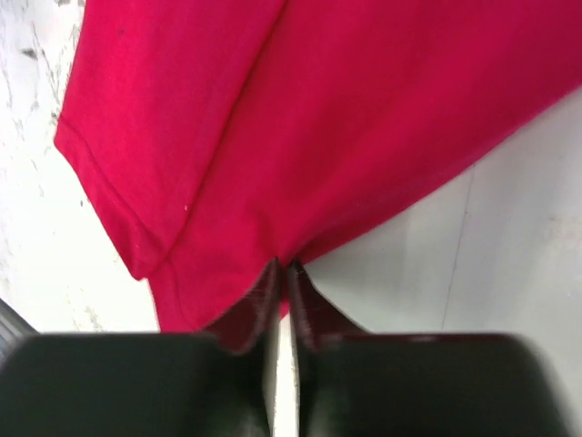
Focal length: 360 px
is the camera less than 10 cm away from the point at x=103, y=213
no
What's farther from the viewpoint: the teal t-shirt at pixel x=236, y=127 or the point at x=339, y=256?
I can't see the teal t-shirt here.
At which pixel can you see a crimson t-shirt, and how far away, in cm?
x=364, y=119, 11.7 cm
